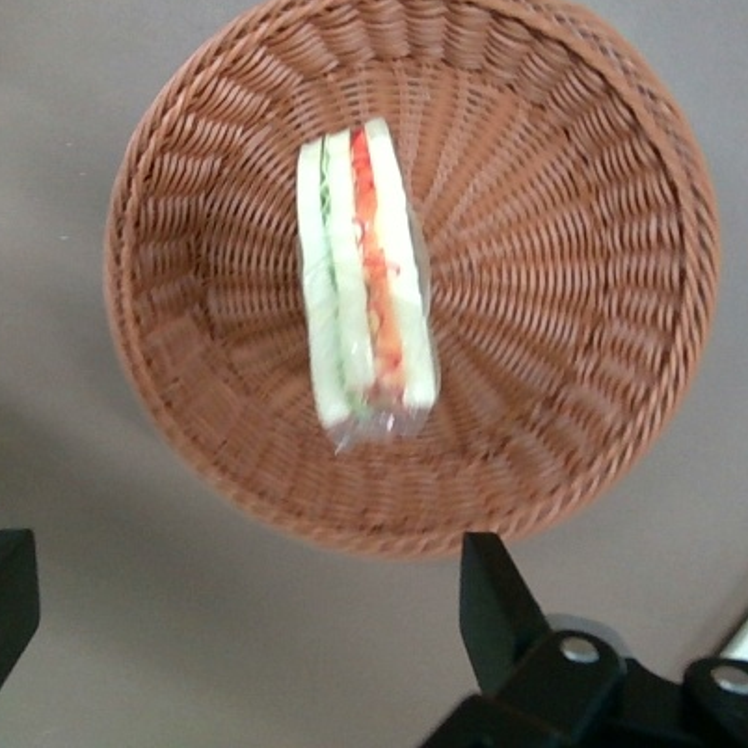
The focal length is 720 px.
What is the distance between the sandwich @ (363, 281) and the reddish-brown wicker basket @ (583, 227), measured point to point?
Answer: about 13.9cm
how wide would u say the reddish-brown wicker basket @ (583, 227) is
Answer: about 29.0cm
